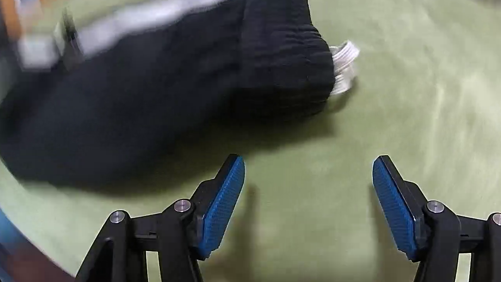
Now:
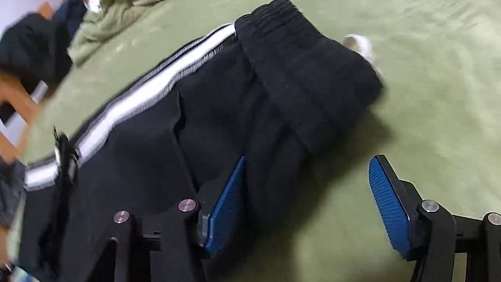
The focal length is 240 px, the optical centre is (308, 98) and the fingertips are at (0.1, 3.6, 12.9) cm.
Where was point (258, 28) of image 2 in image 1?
[267, 0]
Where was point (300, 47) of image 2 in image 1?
[289, 29]
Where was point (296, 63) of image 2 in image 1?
[279, 40]
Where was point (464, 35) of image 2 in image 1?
[452, 78]
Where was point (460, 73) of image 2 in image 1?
[430, 107]
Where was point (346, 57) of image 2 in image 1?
[321, 52]
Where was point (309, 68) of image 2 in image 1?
[287, 49]
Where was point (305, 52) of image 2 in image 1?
[291, 35]
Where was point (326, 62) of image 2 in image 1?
[302, 50]
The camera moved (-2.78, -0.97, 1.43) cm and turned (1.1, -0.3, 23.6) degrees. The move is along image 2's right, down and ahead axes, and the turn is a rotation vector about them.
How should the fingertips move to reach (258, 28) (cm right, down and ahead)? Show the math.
Match in image 1: (267, 0)
Lens distortion: too large to triangulate
Depth by eye ≈ 17.1 cm
Right of the camera ≈ -3.7 cm
Down from the camera ≈ -5.2 cm
Offset = (right, down, depth) - fingertips = (-3.7, -5.2, 17.1) - (0.1, 3.6, 12.9) = (-3.8, -8.8, 4.2) cm
Is that point where the fingertips would close? no
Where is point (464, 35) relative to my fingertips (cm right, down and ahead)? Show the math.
Match in image 1: (452, 78)
Lens distortion: too large to triangulate
Depth by eye ≈ 19.4 cm
Right of the camera ≈ 15.3 cm
Down from the camera ≈ -6.2 cm
Offset = (right, down, depth) - fingertips = (15.3, -6.2, 19.4) - (0.1, 3.6, 12.9) = (15.2, -9.8, 6.5) cm
Is that point where the fingertips would close? no
